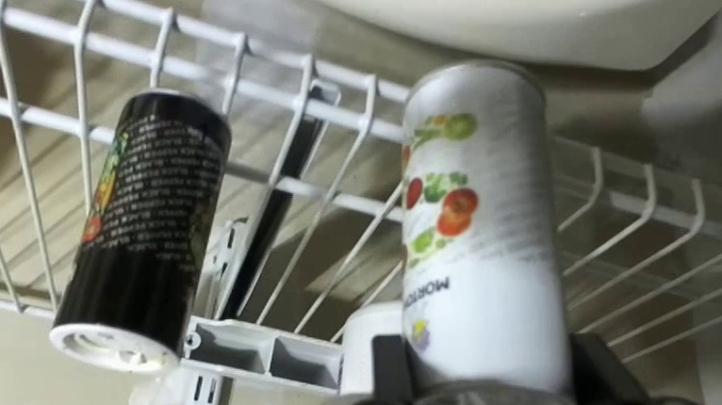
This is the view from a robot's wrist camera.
Suppose a fan blew on the small white container located at x=484, y=221 from the side that faces away from the centre of the picture. Which way would it get pushed, left or right?
=> Left
Suppose the lens faces north horizontally: is the small white container located at x=484, y=221 more to the east or west of the image centre?
=> East
